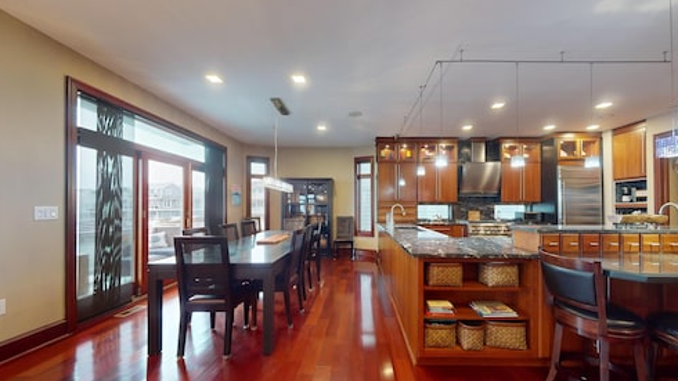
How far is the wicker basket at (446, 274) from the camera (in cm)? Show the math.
Opposite edges: (426, 274), (462, 274)
Real size ≈ 28.3 cm
Size in pixels = 462 − 426 = 36 px
Focal length ≈ 310 px
Distance from the camera = focal length × real size ÷ size in pixels = 310 × 28.3 ÷ 36 = 243.7 cm
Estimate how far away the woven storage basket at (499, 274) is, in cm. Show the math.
Opposite edges: (478, 274), (519, 274)
Real size ≈ 30.9 cm
Size in pixels = 519 − 478 = 41 px
Distance from the camera = focal length × real size ÷ size in pixels = 310 × 30.9 ÷ 41 = 233.6 cm
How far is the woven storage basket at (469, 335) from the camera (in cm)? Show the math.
Opposite edges: (470, 320), (470, 350)
Real size ≈ 22.2 cm
Size in pixels = 350 − 320 = 30 px
Distance from the camera = focal length × real size ÷ size in pixels = 310 × 22.2 ÷ 30 = 229.4 cm
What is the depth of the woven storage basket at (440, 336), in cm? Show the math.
Opposite edges: (423, 334), (456, 334)
Real size ≈ 24.9 cm
Size in pixels = 456 − 423 = 33 px
Distance from the camera = focal length × real size ÷ size in pixels = 310 × 24.9 ÷ 33 = 233.9 cm
